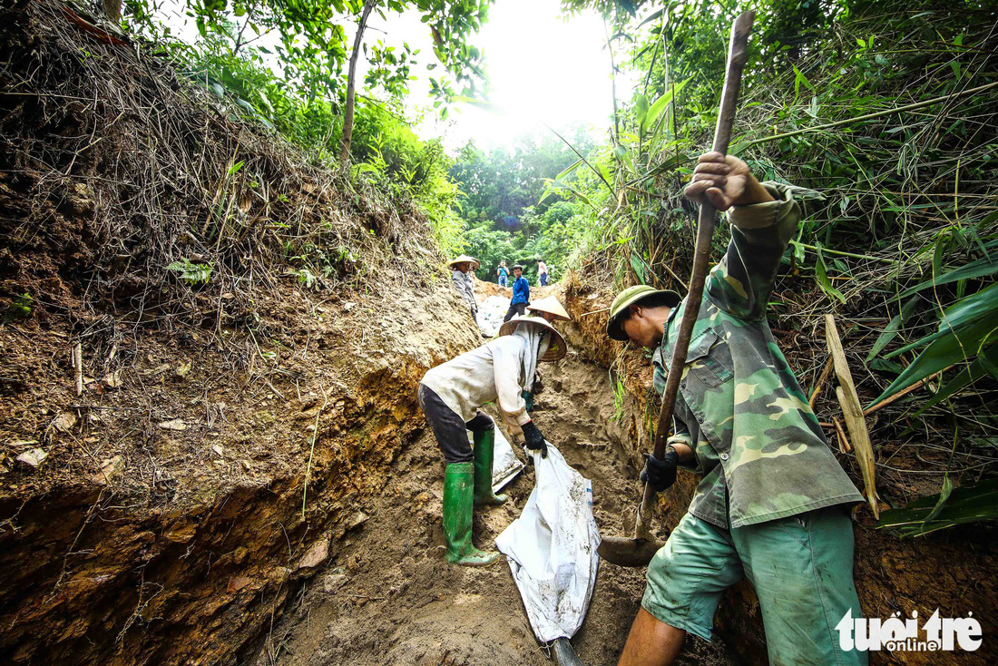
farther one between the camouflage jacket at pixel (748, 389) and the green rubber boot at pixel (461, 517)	green rubber boot
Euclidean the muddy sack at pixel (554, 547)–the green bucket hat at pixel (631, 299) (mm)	906
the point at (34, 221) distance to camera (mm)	1124
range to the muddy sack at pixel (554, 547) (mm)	1358
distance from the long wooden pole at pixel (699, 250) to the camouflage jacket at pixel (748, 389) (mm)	368
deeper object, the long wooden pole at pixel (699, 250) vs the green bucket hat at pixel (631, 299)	green bucket hat
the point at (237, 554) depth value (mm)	1169
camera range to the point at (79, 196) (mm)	1211
